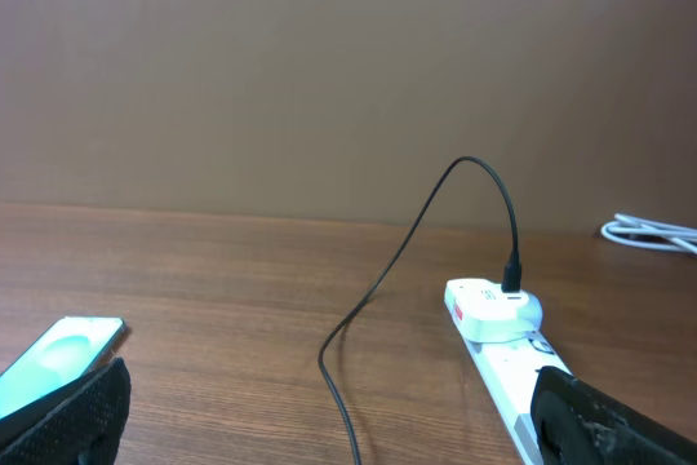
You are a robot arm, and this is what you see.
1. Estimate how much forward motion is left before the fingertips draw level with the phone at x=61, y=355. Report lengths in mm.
210 mm.
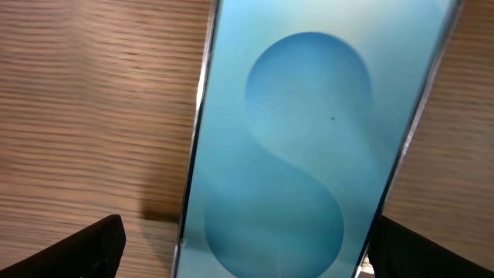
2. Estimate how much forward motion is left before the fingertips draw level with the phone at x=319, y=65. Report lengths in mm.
10 mm.
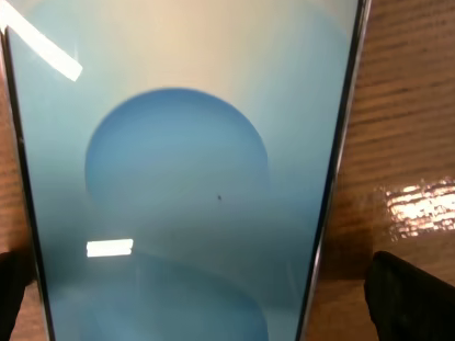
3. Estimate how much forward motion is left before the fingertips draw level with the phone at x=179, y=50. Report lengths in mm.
5 mm.
